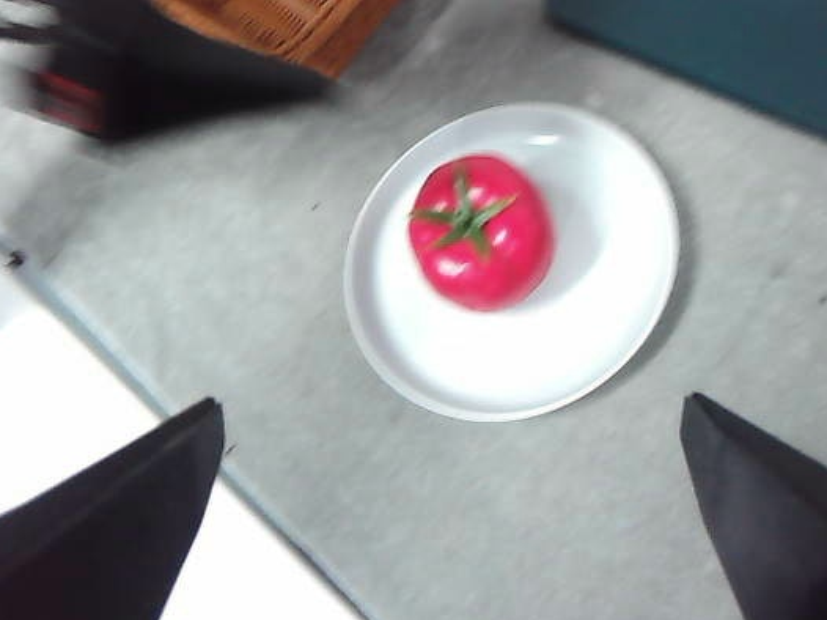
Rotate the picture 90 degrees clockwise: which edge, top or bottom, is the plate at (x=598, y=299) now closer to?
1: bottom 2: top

1

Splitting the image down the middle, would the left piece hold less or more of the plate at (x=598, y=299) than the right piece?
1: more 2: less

2

